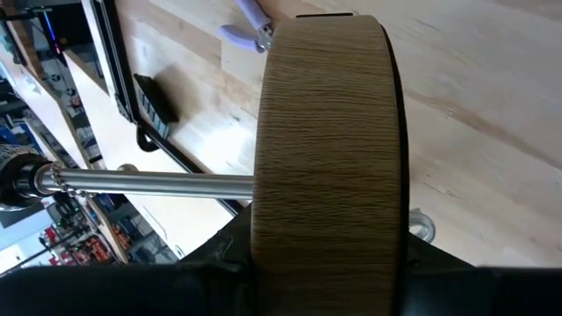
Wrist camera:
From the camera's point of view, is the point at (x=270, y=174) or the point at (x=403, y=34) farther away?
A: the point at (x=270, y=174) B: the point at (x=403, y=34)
B: the point at (x=403, y=34)
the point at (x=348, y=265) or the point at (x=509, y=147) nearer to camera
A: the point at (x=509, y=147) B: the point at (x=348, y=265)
B: the point at (x=348, y=265)
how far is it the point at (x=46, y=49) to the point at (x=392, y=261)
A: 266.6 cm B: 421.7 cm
A: 266.6 cm
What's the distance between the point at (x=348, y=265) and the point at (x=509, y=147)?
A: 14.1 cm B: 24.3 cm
B: 24.3 cm
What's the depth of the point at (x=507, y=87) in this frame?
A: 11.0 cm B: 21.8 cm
B: 21.8 cm
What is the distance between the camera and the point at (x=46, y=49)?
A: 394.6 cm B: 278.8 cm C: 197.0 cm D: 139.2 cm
C: 197.0 cm
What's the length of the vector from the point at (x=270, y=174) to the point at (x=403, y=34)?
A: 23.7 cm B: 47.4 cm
A: 23.7 cm
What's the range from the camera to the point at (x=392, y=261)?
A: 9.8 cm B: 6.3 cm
B: 6.3 cm
